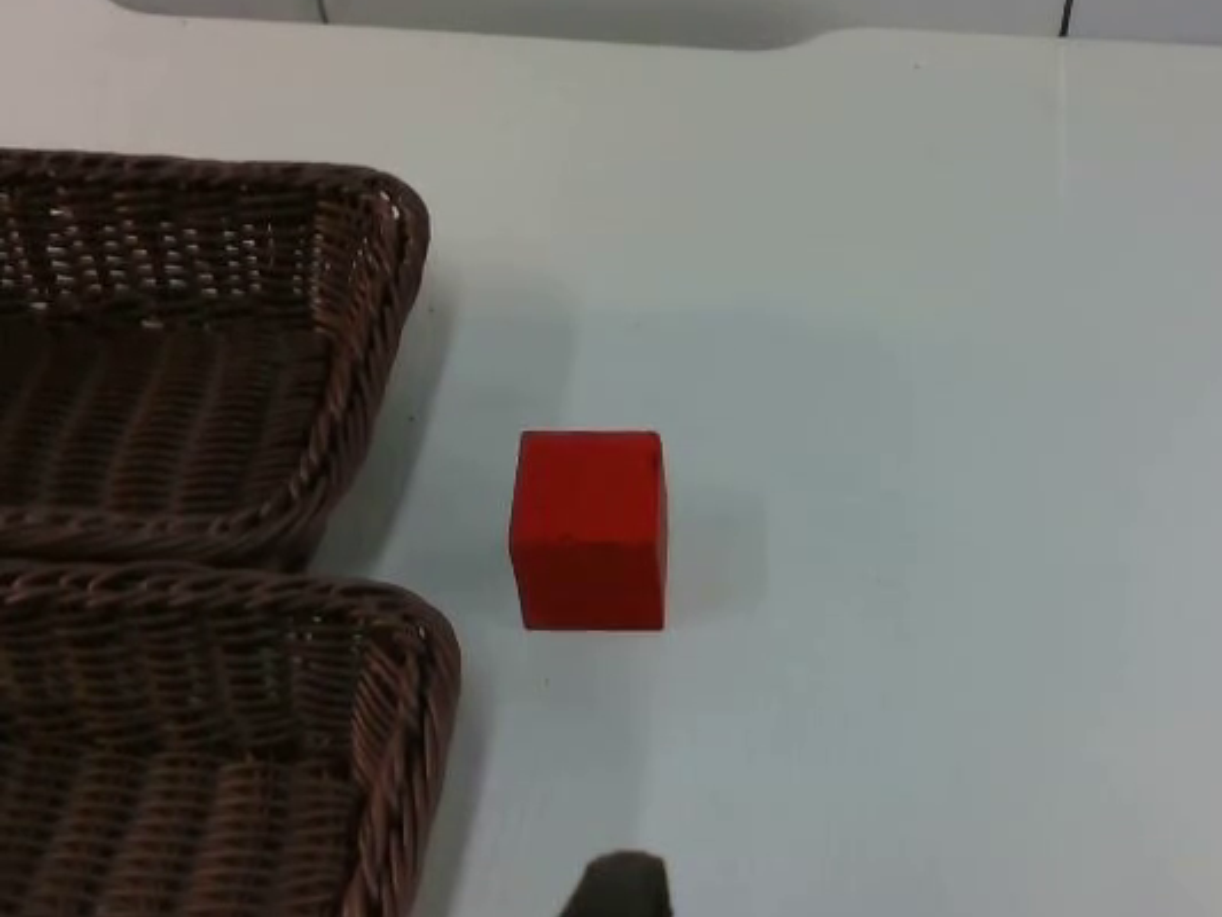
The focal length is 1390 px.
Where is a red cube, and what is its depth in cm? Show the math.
Pixel: (590, 528)
Edge pixels: (588, 432), (588, 629)
Span in pixels = 629 - 432 = 197 px
Real span ~ 6.7 cm
Depth = focal length * real span / span in pixels = 1390 * 6.7 / 197 = 47.3 cm
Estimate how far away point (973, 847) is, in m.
0.43
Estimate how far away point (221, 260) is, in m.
0.55
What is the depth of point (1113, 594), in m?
0.49
